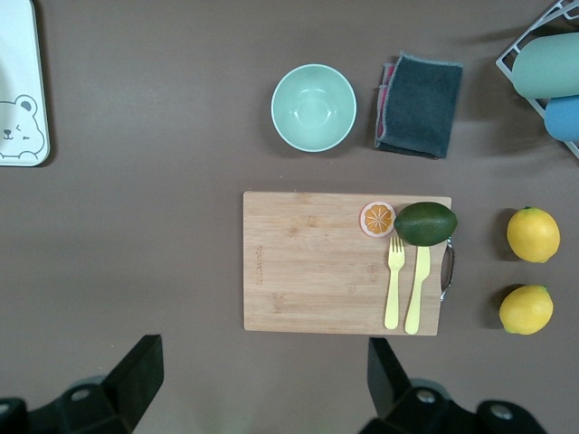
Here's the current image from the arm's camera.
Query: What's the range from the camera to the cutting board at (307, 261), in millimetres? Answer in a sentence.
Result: The distance between the lens and the cutting board at (307, 261) is 574 mm.
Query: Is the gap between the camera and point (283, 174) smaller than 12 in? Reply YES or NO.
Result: NO.
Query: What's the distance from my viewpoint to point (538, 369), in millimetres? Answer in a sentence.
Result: Point (538, 369) sits 610 mm from the camera.
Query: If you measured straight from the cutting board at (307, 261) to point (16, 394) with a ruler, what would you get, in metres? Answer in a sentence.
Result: The segment joining the cutting board at (307, 261) and point (16, 394) has a length of 0.601 m.
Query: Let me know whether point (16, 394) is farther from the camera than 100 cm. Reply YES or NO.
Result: NO.
